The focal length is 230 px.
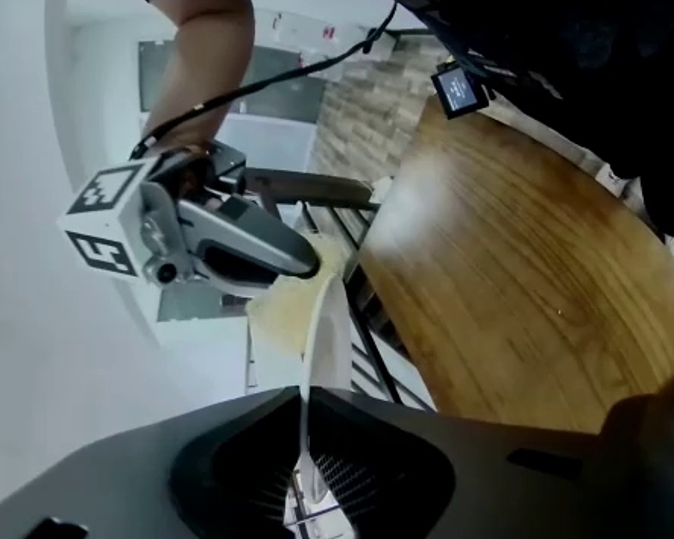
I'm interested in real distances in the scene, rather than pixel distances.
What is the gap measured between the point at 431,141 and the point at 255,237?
0.601 m

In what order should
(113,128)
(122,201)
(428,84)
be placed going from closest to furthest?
(122,201) < (428,84) < (113,128)

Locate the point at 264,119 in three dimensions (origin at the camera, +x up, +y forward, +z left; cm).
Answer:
(191.0, 251.2, 85.2)

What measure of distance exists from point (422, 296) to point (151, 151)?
656 mm

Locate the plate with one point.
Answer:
(327, 334)

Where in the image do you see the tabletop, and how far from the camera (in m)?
(515,280), 0.413 m

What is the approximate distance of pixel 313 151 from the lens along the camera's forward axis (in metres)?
2.931

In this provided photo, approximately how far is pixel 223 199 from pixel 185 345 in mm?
3472

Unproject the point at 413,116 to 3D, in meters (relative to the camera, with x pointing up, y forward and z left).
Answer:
(1.107, 1.496, -0.582)

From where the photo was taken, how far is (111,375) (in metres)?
1.886

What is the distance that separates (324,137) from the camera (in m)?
2.649

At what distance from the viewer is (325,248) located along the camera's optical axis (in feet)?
0.555

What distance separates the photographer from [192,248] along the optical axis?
0.157 m

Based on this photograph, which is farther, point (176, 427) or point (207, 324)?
point (207, 324)

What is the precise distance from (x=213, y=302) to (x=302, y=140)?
282.9 centimetres

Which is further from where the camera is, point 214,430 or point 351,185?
point 351,185

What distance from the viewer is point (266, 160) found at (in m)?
2.860

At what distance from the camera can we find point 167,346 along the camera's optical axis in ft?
8.266

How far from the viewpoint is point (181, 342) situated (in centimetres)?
267.7
